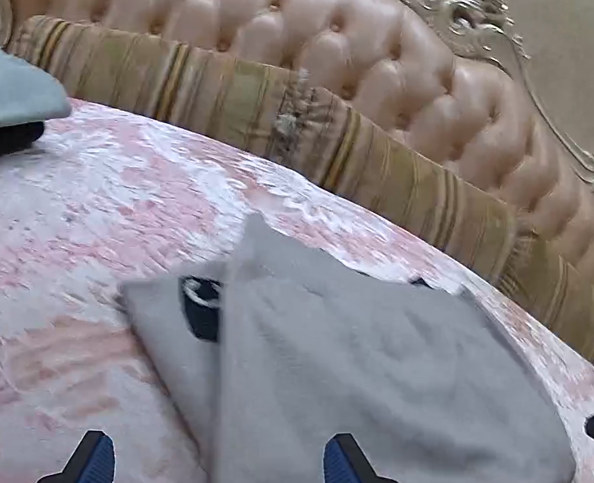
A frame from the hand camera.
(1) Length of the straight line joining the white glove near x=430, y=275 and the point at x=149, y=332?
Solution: no white glove in this image
(2) Could you figure out which of the point at x=28, y=457 and the point at x=544, y=161 is farther away?
Solution: the point at x=544, y=161
